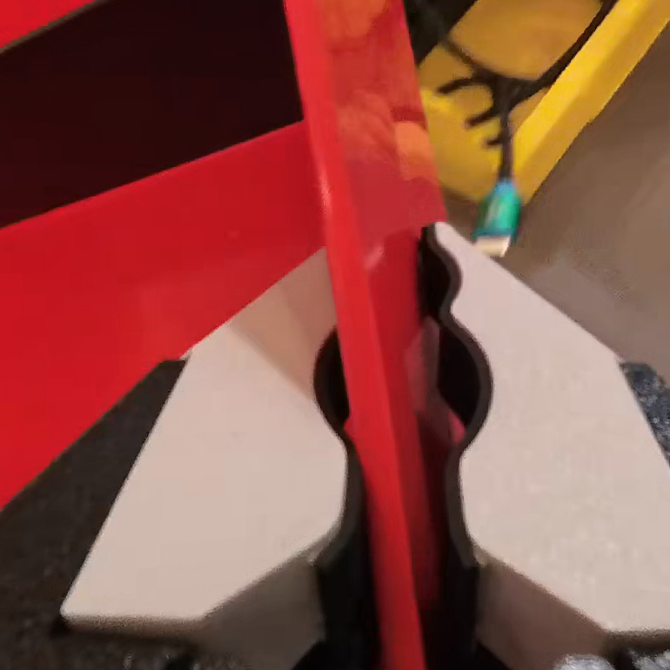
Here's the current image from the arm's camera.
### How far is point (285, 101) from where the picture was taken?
That's 19cm.

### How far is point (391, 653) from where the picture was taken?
That's 9cm.

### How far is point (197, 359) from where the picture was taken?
That's 10cm.

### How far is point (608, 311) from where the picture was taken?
That's 33cm.

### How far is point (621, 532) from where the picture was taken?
That's 7cm.

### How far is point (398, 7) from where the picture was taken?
That's 17cm.

